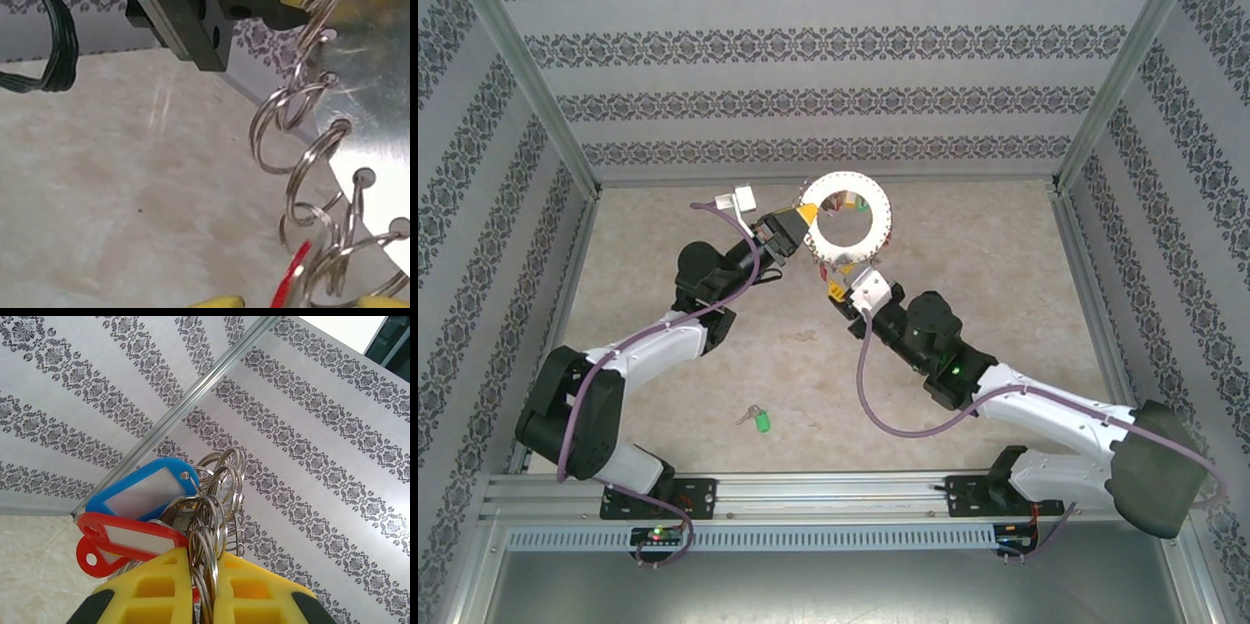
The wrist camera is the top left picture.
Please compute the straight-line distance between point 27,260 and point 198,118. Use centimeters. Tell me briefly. They're about 29.5 cm apart.
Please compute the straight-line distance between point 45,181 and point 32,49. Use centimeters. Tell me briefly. They're about 29.0 cm apart.
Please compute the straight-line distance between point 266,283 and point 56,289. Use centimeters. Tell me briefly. They're about 16.9 cm apart.
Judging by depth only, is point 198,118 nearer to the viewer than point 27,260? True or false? False
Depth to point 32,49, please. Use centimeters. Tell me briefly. I'd estimate 76.3 cm.
